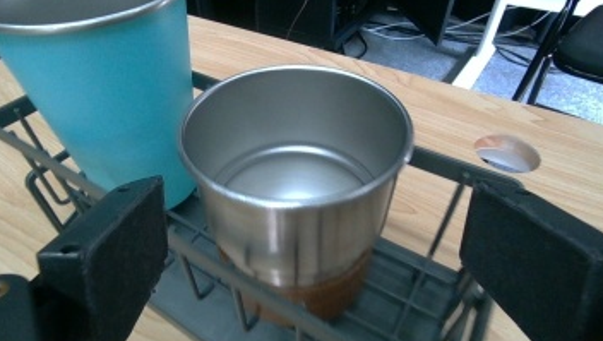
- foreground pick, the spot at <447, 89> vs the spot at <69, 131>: the spot at <69, 131>
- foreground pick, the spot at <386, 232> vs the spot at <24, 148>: the spot at <24, 148>
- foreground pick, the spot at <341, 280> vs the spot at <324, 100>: the spot at <341, 280>
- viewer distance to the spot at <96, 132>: 5.9 inches
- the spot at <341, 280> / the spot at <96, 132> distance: 4.6 inches
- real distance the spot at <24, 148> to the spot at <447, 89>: 14.4 inches
